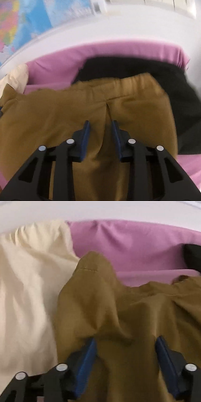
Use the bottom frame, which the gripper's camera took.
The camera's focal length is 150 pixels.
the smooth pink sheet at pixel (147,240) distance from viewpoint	10 inches
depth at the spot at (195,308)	5 inches
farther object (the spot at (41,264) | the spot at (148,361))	the spot at (41,264)
